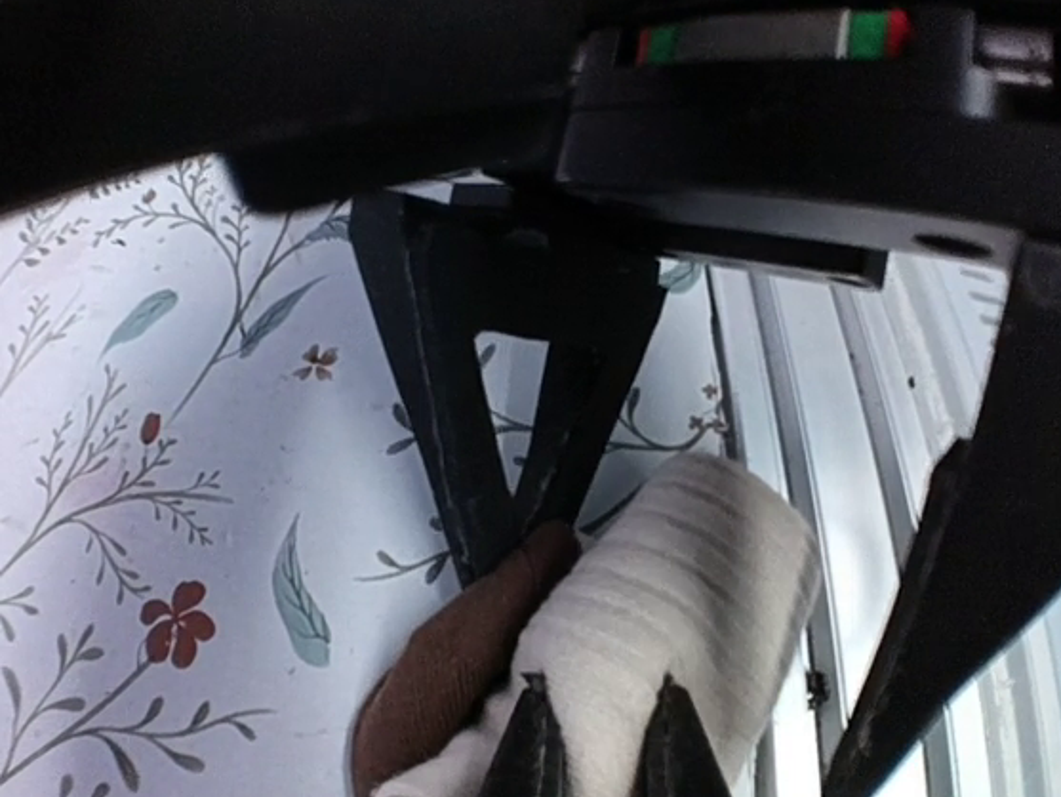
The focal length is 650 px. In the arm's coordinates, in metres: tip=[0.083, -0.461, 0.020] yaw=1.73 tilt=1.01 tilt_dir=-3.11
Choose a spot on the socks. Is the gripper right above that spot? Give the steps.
Socks: at (667, 578)
Going straight down, the gripper lands at: (579, 723)
Offset right in the image ≈ 0.006 m
Offset up in the image ≈ 0.020 m
Image right, in the arm's axes = (cos(yaw), sin(yaw)) = (cos(1.73), sin(1.73)) = (-0.159, 0.987)
Image up, in the arm's axes = (-sin(yaw), cos(yaw)) = (-0.987, -0.159)
Move = offset right · image right + offset up · image up = 0.006 · (-0.159, 0.987) + 0.020 · (-0.987, -0.159) = (-0.021, 0.003) m
Goal = tip + move = (0.083, -0.461) + (-0.021, 0.003) = (0.062, -0.458) m
Distance to move = √((-0.021)² + 0.003²) = 0.021 m
Lined up (within 0.02 m)? 0.021 ≥ 0.02, so no
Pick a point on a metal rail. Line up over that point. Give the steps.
Metal rail: at (800, 416)
Going straight down, the gripper lands at: (579, 723)
Offset right in the image ≈ 0.058 m
Offset up in the image ≈ 0.076 m
Image right, in the arm's axes = (cos(yaw), sin(yaw)) = (cos(1.73), sin(1.73)) = (-0.159, 0.987)
Image up, in the arm's axes = (-sin(yaw), cos(yaw)) = (-0.987, -0.159)
Move = offset right · image right + offset up · image up = 0.058 · (-0.159, 0.987) + 0.076 · (-0.987, -0.159) = (-0.084, 0.045) m
Goal = tip + move = (0.083, -0.461) + (-0.084, 0.045) = (-0.001, -0.416) m
Distance to move = √((-0.084)² + 0.045²) = 0.095 m
Lined up before moving (within 0.02 m)? 0.095 ≥ 0.02, so no
